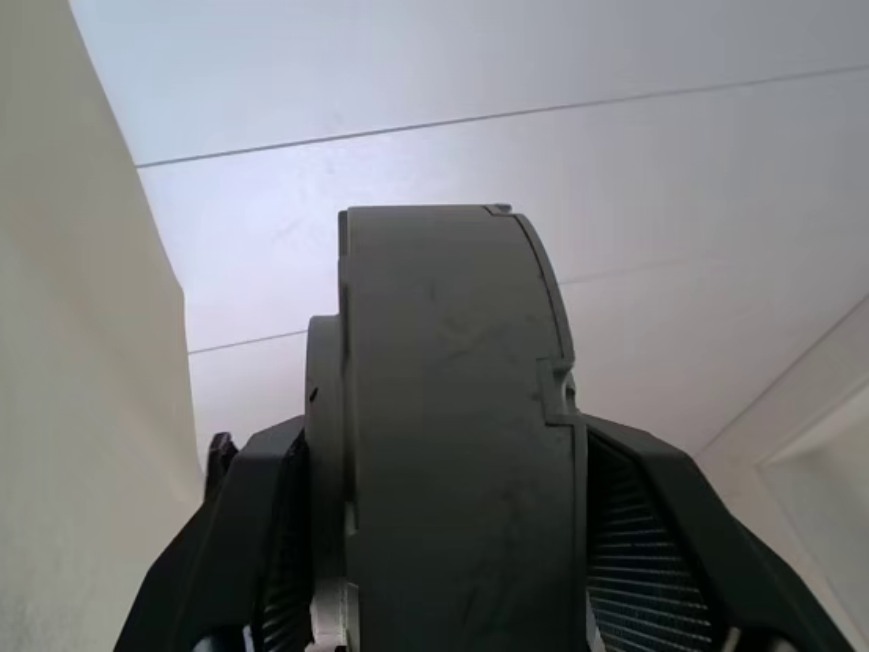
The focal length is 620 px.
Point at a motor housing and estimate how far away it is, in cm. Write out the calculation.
Position in the image: (451, 470)
Endpoints: (313, 480), (585, 476)
Span in pixels = sqrt((585 - 313)^2 + (480 - 476)^2) = 272 px
Physical span: about 3.6 cm
Depth = focal length * physical span / span in pixels = 620 * 3.6 / 272 = 8.2 cm
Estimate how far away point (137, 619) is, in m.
0.06
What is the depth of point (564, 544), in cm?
7.7
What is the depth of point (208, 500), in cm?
7.4
